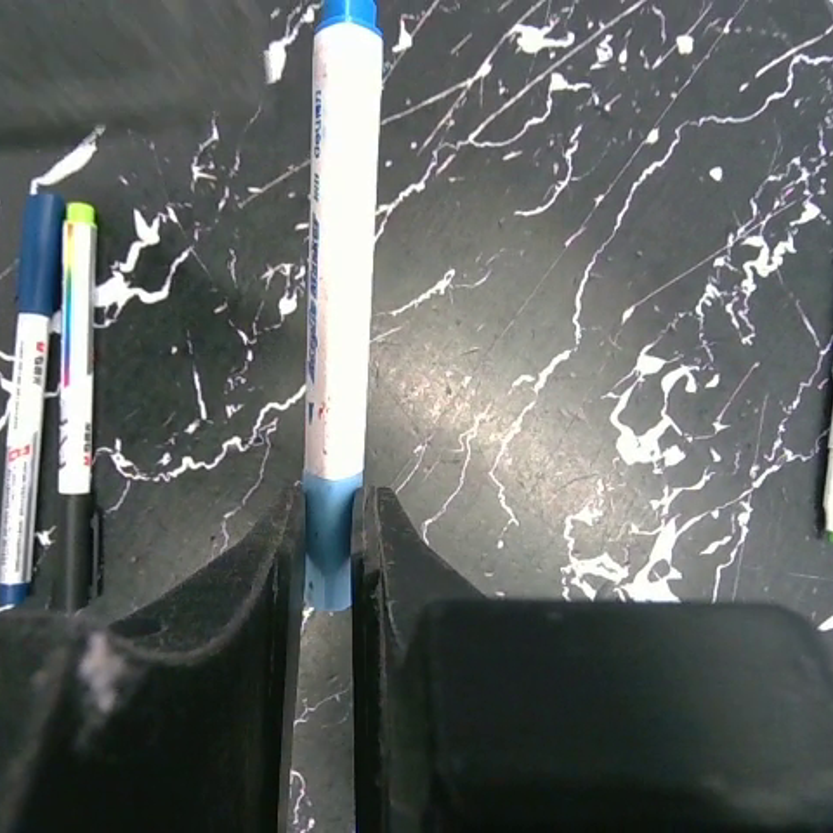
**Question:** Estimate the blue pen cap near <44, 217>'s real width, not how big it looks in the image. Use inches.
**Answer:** 0.5 inches

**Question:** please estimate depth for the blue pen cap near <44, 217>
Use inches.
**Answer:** The camera is 9.2 inches from the blue pen cap near <44, 217>.

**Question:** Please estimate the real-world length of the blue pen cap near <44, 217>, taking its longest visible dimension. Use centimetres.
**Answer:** About 4.1 centimetres.

